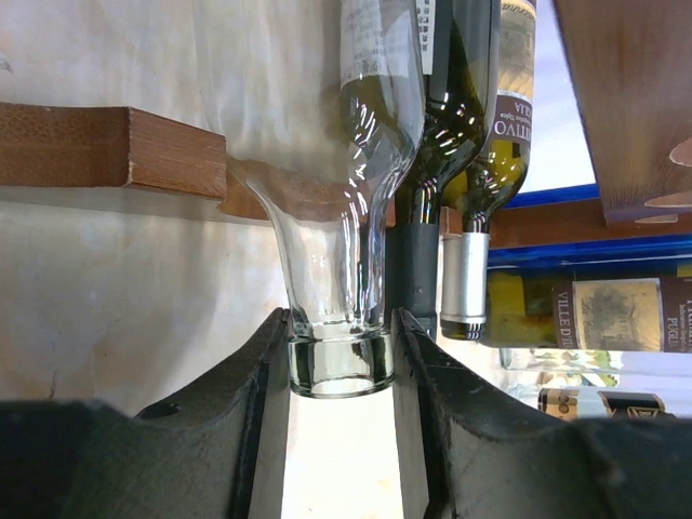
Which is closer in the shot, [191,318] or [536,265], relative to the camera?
[191,318]

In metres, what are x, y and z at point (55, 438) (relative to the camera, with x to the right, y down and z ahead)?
(-0.021, 0.013, 0.033)

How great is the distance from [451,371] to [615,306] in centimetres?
32.0

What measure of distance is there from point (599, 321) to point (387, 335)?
30.0cm

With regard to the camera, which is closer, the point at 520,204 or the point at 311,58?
the point at 311,58

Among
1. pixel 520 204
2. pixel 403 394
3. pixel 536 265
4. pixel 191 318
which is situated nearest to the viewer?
pixel 403 394

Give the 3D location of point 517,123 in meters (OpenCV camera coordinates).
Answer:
(0.101, -0.080, 0.276)

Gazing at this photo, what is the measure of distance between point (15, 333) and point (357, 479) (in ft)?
0.580

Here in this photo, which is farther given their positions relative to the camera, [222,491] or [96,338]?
[96,338]

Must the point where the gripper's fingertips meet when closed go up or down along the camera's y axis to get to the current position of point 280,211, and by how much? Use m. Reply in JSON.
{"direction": "up", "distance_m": 0.032}

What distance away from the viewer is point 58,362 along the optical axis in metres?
0.114

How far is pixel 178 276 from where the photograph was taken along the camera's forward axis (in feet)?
0.482

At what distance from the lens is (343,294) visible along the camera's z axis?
0.399ft

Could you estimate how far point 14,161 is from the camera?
0.091m

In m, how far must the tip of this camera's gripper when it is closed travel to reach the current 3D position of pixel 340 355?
0.031

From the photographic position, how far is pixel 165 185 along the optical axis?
99 mm

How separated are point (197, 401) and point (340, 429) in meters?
0.156

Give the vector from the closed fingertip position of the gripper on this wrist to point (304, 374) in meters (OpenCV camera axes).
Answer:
(-0.009, 0.010, -0.028)

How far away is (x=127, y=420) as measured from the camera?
0.040 metres

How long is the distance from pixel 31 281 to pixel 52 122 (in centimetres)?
4.0

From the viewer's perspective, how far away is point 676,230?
297mm

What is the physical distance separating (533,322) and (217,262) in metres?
0.308

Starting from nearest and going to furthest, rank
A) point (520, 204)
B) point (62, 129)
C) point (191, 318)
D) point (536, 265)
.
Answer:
point (62, 129)
point (191, 318)
point (520, 204)
point (536, 265)

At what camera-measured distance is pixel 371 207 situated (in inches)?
4.84

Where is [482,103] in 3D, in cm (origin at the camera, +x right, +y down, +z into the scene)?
(6.4, -7.3, 21.8)

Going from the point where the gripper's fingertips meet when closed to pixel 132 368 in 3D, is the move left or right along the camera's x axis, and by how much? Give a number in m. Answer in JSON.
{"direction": "left", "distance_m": 0.059}

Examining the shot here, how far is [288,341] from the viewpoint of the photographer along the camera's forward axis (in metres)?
0.125
